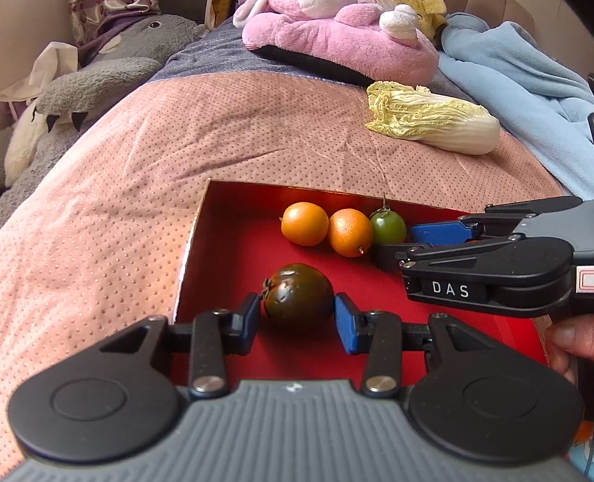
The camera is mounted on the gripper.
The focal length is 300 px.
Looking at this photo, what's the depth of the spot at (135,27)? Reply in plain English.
I'd say 75.4cm.
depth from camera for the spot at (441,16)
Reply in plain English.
Looks like 82.5cm.
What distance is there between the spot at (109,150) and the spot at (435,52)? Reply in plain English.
~53.6cm
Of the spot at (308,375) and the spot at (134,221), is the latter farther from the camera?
yes
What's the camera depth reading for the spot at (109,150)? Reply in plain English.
That's 23.1cm.
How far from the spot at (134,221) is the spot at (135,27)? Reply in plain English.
Approximately 106.9cm.
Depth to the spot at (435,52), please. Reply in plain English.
About 41.4cm from the camera.
